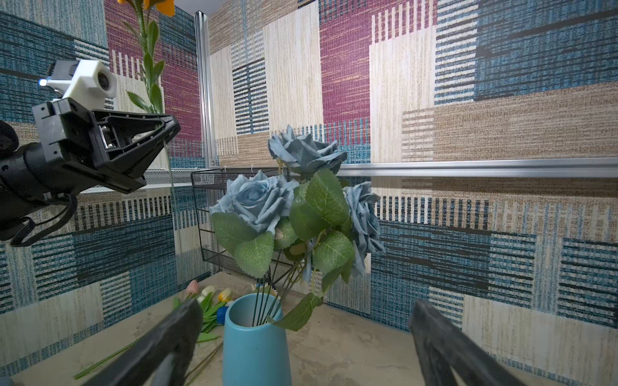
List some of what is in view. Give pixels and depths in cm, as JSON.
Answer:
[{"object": "blue vase", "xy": [255, 341], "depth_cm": 24.4}]

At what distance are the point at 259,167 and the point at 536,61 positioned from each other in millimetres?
708

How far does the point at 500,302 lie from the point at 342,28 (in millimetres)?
700

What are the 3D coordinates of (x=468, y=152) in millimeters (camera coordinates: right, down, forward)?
(348, -76, 464)

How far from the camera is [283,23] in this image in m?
0.647

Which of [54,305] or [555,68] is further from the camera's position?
[54,305]

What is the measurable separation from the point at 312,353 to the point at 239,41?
2.932 ft

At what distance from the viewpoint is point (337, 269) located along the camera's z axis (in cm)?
16.0

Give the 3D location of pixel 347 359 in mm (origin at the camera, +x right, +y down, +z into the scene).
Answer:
(89, 337, 461)

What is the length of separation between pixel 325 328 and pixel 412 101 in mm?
558

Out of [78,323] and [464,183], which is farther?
[78,323]

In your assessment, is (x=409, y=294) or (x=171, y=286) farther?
(x=171, y=286)

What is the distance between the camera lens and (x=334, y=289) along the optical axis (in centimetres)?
66.7

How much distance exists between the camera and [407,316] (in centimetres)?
56.4

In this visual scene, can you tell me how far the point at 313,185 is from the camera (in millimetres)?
170

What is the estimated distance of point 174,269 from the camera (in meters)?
0.795

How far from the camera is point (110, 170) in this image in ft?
0.734

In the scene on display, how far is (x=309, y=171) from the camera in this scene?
0.222 m
